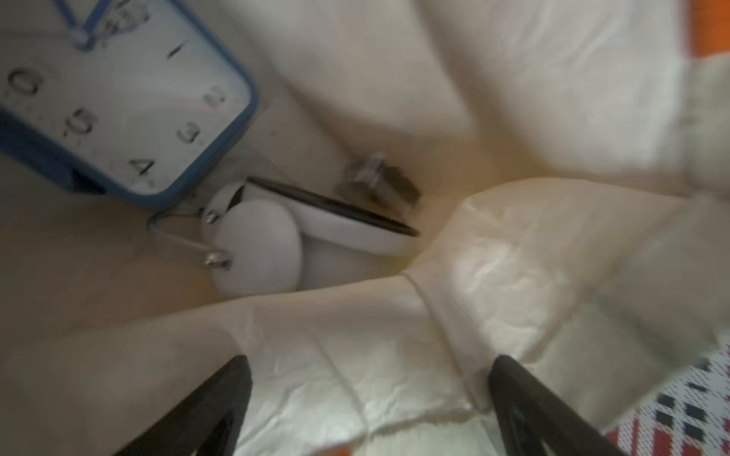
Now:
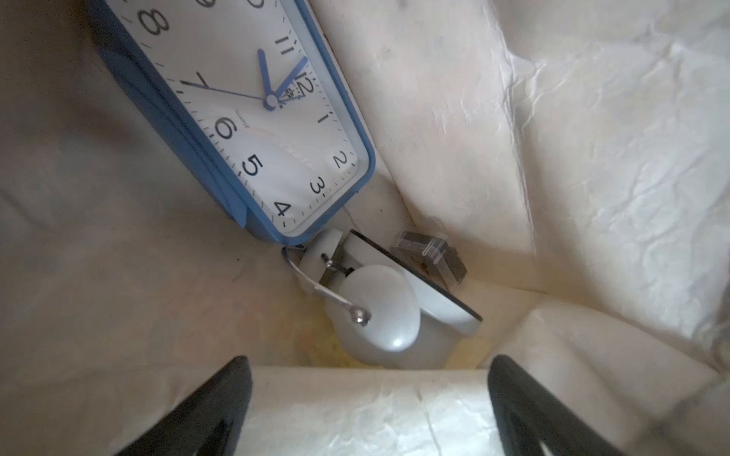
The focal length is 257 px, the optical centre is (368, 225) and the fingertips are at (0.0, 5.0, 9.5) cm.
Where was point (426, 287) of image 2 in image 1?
[323, 213]
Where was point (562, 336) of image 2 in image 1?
[492, 218]
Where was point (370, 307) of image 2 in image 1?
[231, 247]
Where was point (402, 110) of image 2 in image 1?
[285, 18]
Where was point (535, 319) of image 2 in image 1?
[464, 208]
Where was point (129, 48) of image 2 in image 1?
out of view
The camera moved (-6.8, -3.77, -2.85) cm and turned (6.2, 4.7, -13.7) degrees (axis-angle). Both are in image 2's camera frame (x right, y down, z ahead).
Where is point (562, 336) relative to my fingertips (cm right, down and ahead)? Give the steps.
In image 1: (492, 218)
Lens distortion: small
Without the rotation = (492, 218) rotated by (-6.2, -4.7, 13.7) degrees = (463, 272)
Shift in x = 463 - 562 = -99 px
Pixels from centre = 463 - 368 = 95 px
Depth = (focal length * move right - pixels from centre * move ahead) / shift = (257 * (-6.8) - 95 * (-2.85)) / (-99) = (-1747.6 - (-270.75)) / (-99) = -1476.85 / (-99) = 14.9 cm
Right of the camera: about 11.2 cm
Down from the camera: about 6.0 cm
Offset = (right, down, depth) - fingertips = (11.2, 6.0, 14.9) - (0.0, 5.0, 9.5) = (11.2, 1.0, 5.4) cm
Would the fingertips close on that exact spot? no
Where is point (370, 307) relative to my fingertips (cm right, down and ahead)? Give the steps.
In image 1: (231, 247)
Lens distortion: small
Without the rotation = (231, 247) rotated by (-6.2, -4.7, 13.7) degrees = (197, 239)
Shift in x = 197 - 370 = -173 px
Pixels from centre = 197 - 368 = -171 px
Depth = (focal length * move right - pixels from centre * move ahead) / shift = (257 * (-6.8) - (-171) * (-2.85)) / (-173) = (-1747.6 - 487.35) / (-173) = -2234.95 / (-173) = 12.9 cm
Right of the camera: about 0.1 cm
Down from the camera: about 3.9 cm
Offset = (right, down, depth) - fingertips = (0.1, 3.9, 12.9) - (0.0, 5.0, 9.5) = (0.1, -1.1, 3.4) cm
Would the fingertips close on that exact spot? no
